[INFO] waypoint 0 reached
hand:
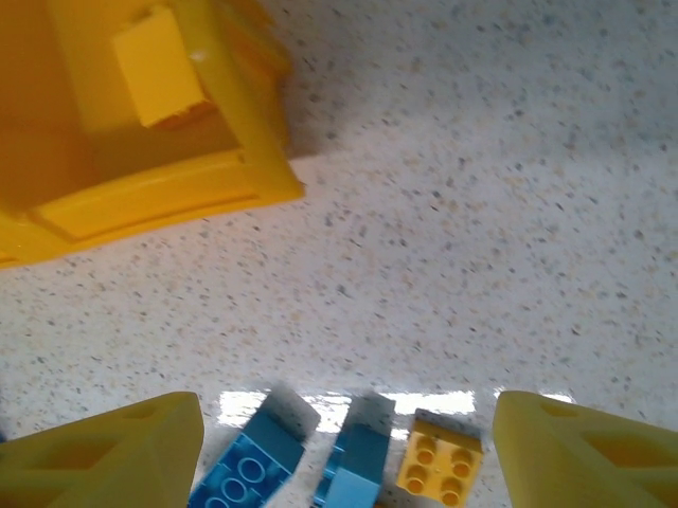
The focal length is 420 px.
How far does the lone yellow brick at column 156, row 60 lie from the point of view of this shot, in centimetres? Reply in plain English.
Somewhere near 16.8 cm.
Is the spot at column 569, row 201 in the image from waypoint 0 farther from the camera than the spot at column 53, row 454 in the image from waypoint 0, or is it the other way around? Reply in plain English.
The spot at column 569, row 201 in the image from waypoint 0 lies farther out.
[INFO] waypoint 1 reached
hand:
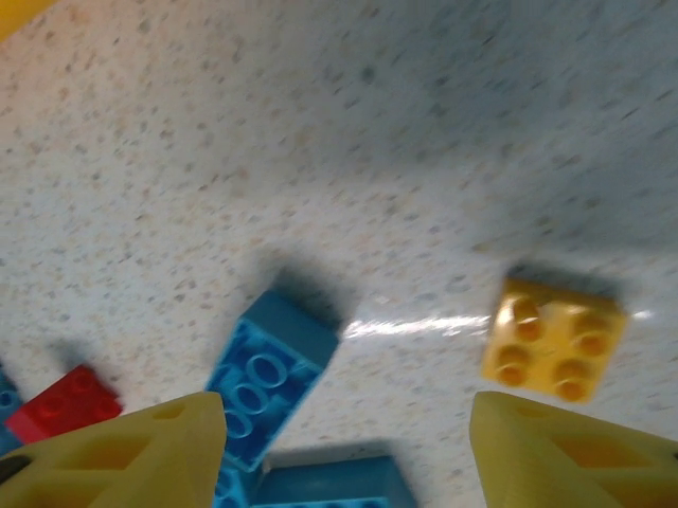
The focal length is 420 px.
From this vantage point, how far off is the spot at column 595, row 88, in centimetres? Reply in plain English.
About 9.8 cm from the camera.
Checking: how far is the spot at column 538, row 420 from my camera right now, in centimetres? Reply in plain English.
About 7.4 cm from the camera.
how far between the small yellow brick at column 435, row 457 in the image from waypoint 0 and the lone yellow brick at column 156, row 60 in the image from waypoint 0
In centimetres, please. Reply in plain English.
It's about 20.7 cm.
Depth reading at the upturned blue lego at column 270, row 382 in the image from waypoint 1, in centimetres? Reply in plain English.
That's 13.7 cm.
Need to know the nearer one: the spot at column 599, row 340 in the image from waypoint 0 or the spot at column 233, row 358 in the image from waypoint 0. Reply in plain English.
The spot at column 599, row 340 in the image from waypoint 0 is closer.
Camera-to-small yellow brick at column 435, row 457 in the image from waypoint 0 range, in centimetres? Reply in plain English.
It's roughly 18.4 cm from the lens.
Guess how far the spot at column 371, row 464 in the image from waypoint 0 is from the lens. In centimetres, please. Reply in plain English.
I'd estimate 17.9 cm.
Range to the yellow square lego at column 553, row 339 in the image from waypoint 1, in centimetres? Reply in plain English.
11.5 cm, roughly.
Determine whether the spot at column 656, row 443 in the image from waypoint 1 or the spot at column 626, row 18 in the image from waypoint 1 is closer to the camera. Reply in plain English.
Looks like the spot at column 656, row 443 in the image from waypoint 1.
